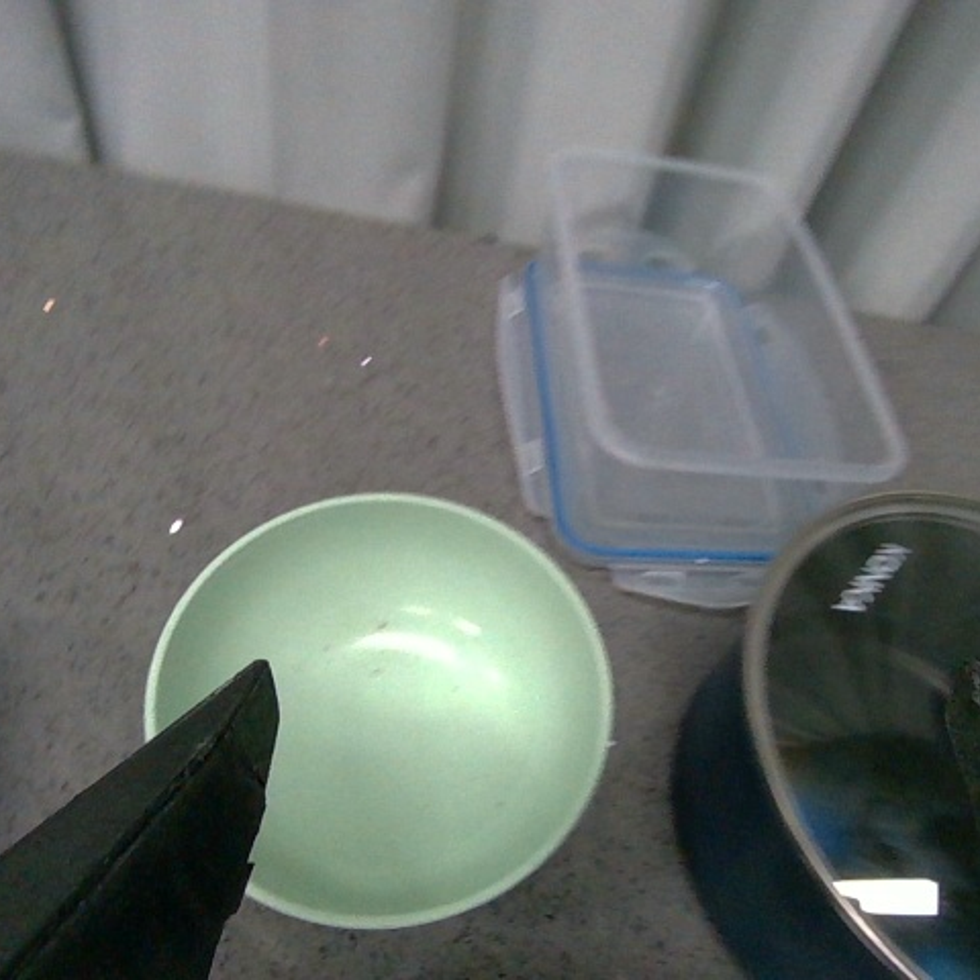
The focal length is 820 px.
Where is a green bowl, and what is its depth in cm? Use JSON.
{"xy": [378, 705], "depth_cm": 28.4}
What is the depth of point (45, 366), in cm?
36.3
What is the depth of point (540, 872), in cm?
26.8
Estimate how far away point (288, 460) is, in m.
0.353
